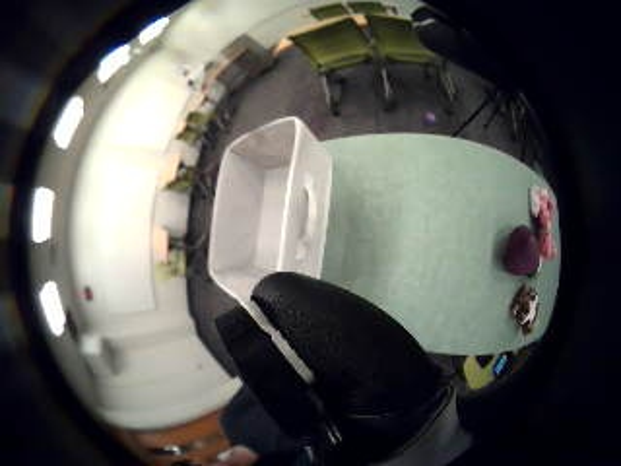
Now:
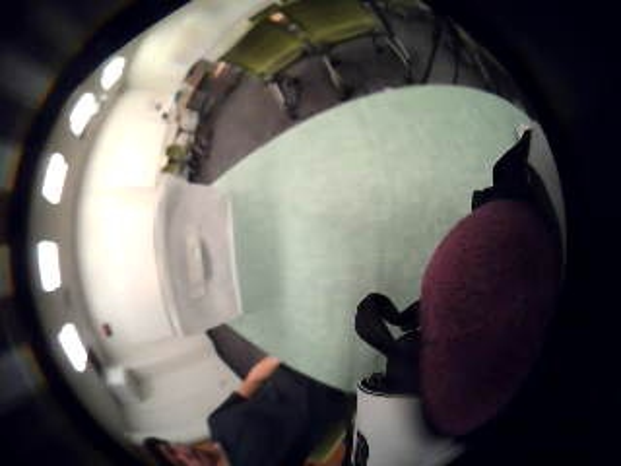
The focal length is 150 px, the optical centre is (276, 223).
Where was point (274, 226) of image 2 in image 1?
[392, 203]
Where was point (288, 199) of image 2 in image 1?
[409, 184]
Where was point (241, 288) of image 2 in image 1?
[326, 262]
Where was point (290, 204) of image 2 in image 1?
[411, 189]
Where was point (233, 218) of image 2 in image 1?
[330, 189]
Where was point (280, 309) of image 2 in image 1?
[382, 280]
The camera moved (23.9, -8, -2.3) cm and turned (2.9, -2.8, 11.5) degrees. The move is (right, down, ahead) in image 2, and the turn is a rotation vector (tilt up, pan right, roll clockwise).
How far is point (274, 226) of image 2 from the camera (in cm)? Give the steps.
Same point in image 1: (392, 203)
Lens distortion: too large to triangulate
Depth ≈ 26.8 cm
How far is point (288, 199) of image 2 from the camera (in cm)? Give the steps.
Same point in image 1: (409, 184)
Lens distortion: too large to triangulate
Depth ≈ 24.6 cm
